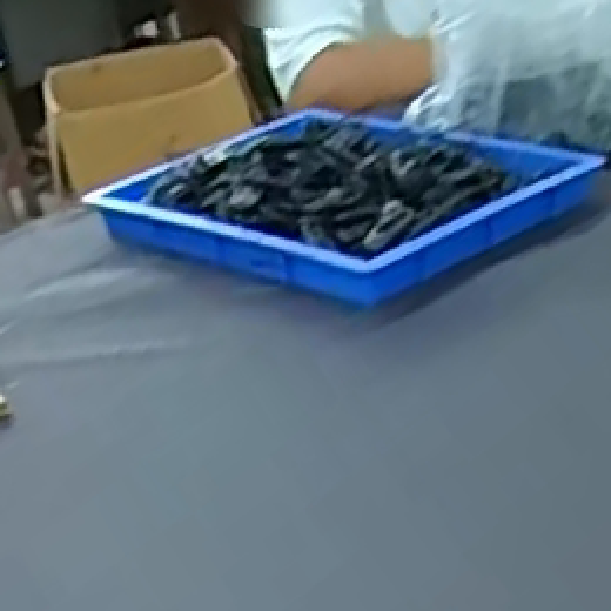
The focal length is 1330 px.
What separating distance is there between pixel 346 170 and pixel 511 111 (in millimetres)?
168

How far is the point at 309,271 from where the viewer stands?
967mm

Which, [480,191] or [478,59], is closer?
[480,191]

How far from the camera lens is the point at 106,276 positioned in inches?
41.14

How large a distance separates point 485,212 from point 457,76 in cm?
19.7

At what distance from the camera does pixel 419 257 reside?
0.964 metres

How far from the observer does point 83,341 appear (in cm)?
93.6

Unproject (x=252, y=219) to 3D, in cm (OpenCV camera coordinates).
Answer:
(-4.1, -6.7, 103.7)

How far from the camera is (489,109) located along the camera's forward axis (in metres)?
1.141

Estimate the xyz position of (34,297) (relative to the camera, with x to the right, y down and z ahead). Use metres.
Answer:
(-0.208, -0.006, 1.015)

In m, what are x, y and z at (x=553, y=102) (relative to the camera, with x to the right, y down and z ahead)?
(0.209, -0.171, 1.137)

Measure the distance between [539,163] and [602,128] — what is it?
0.102 meters

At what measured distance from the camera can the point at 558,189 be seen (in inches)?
42.11

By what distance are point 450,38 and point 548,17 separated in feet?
0.283

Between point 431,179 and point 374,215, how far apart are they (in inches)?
2.57

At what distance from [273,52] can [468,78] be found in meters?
0.371

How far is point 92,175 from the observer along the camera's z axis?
2.668 m

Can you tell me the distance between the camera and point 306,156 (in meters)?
1.093

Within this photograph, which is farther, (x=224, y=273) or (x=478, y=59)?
(x=478, y=59)

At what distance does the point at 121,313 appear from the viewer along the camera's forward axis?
97.6 cm

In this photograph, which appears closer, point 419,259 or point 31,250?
point 419,259
